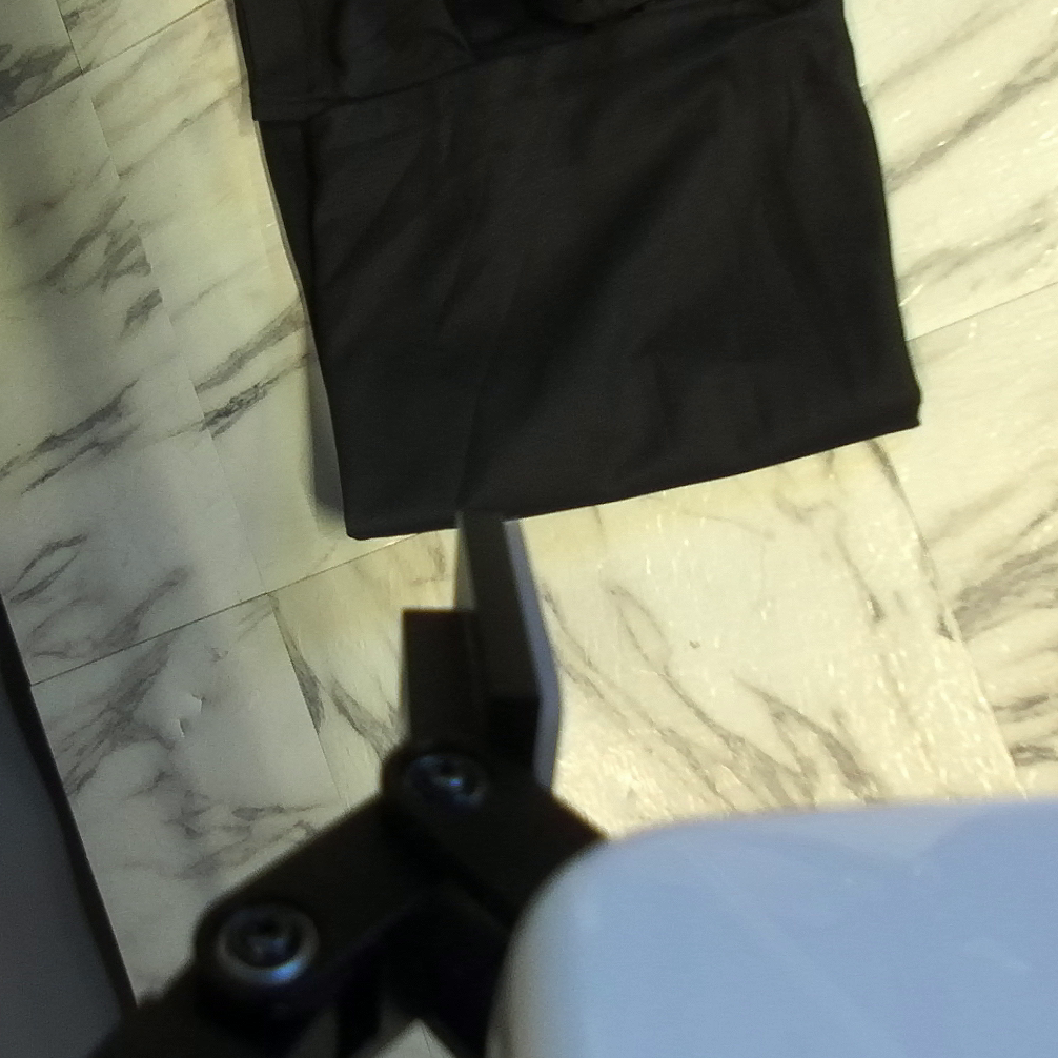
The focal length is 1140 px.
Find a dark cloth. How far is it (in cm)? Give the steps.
Location: (570, 143)
Edges: (294, 258), (877, 158)
Size in the image = √((877 - 294)² + (258 - 158)²) = 592 px
True size ≈ 27.7 cm
Distance from the camera = focal length × true size / size in the image = 1140 × 27.7 / 592 = 53.3 cm
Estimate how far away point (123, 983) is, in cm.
64.2
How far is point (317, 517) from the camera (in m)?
0.599
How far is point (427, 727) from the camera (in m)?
0.113
